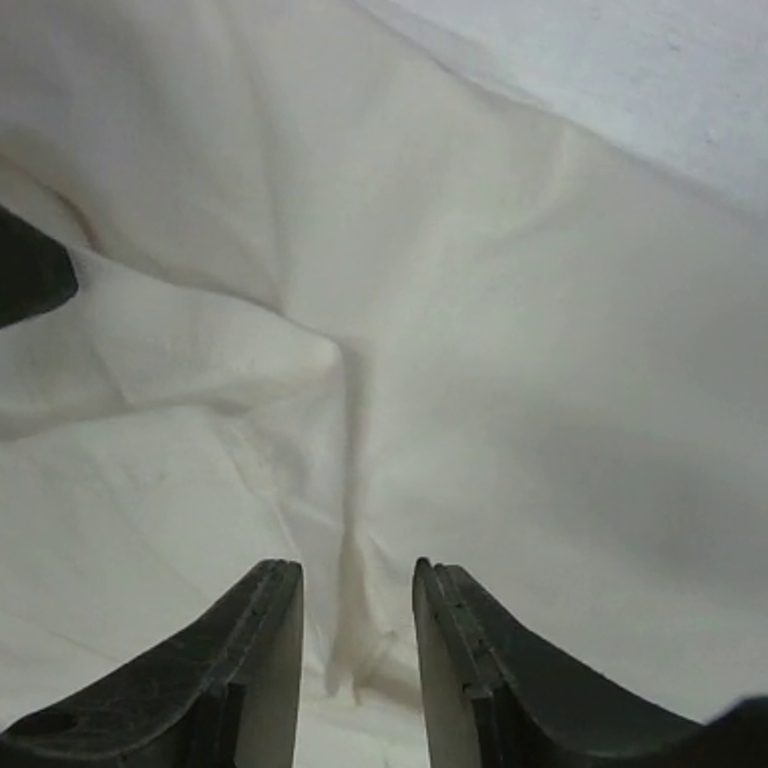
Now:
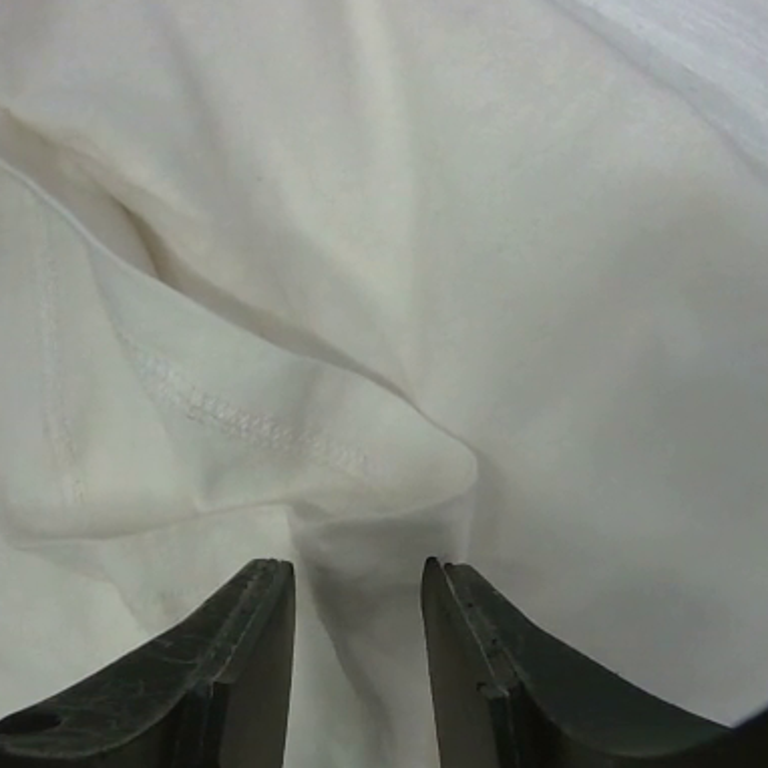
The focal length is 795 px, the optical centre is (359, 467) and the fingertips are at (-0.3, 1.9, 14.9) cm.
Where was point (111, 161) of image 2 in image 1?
[42, 155]
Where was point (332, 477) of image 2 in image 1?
[227, 370]
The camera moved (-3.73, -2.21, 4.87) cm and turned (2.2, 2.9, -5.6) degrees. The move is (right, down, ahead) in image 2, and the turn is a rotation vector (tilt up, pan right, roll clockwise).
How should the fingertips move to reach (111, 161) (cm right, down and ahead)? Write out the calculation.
Same point in image 1: (42, 155)
Lens distortion: small
Corrected for the turn = (42, 155) rotated by (-2.2, -2.9, 5.6) degrees = (31, 152)
Disparity in x = 31 - 111 = -80 px
Pixels from centre = 31 - 359 = -328 px
Depth = (focal length * move right - pixels from centre * move ahead) / disparity = (795 * (-3.73) - (-328) * 4.87) / (-80) = (-2965.35 - (-1597.36)) / (-80) = -1367.99 / (-80) = 17.1 cm
Right of the camera = (x - centre x) * depth / focal length = (111 - 359) * 17.1 / 795 = -5.3 cm
Down from the camera = (y - centre y) * depth / focal length = (161 - 467) * 17.1 / 795 = -6.6 cm
Offset = (right, down, depth) - fingertips = (-5.3, -6.6, 17.1) - (-0.3, 1.9, 14.9) = (-5.0, -8.5, 2.2) cm
If I closed now, would that point be between the fingertips? no
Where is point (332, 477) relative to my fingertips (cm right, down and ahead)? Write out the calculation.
Same point in image 1: (227, 370)
Lens distortion: small
Corrected for the turn = (227, 370) rotated by (-2.2, -2.9, 5.6) degrees = (195, 386)
Disparity in x = 195 - 332 = -137 px
Pixels from centre = 195 - 359 = -164 px
Depth = (focal length * move right - pixels from centre * move ahead) / disparity = (795 * (-3.73) - (-164) * 4.87) / (-137) = (-2965.35 - (-798.68)) / (-137) = -2166.67 / (-137) = 15.8 cm
Right of the camera = (x - centre x) * depth / focal length = (332 - 359) * 15.8 / 795 = -0.5 cm
Down from the camera = (y - centre y) * depth / focal length = (477 - 467) * 15.8 / 795 = 0.2 cm
Offset = (right, down, depth) - fingertips = (-0.5, 0.2, 15.8) - (-0.3, 1.9, 14.9) = (-0.2, -1.7, 0.9) cm
If I closed now, would that point be between the fingertips? no
